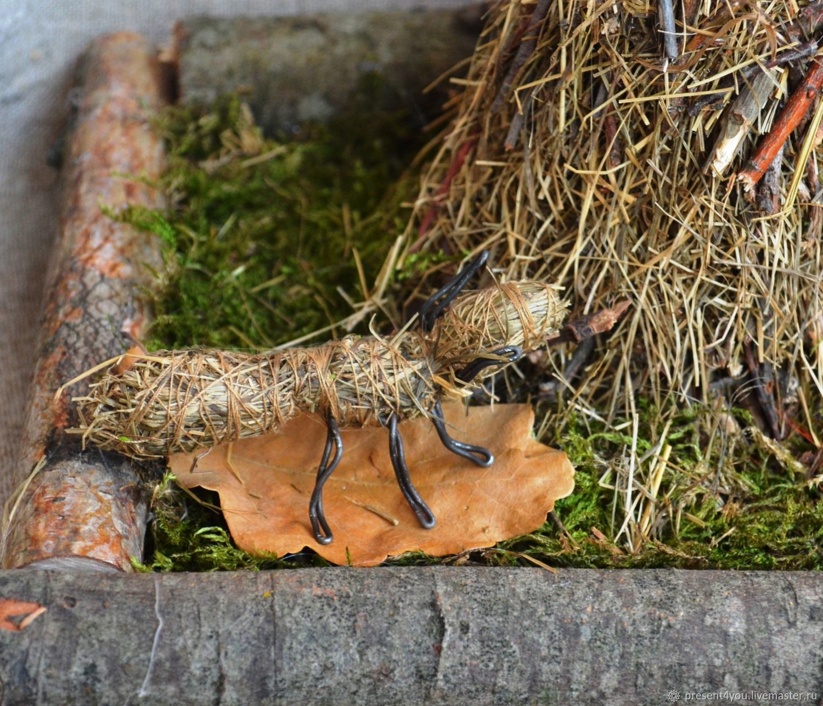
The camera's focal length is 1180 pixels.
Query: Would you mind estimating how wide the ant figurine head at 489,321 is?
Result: Roughly 20 mm
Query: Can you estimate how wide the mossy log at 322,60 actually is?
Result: Roughly 27 mm
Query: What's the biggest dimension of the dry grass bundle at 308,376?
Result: Roughly 93 mm
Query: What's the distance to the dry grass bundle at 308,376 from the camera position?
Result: Roughly 220 mm
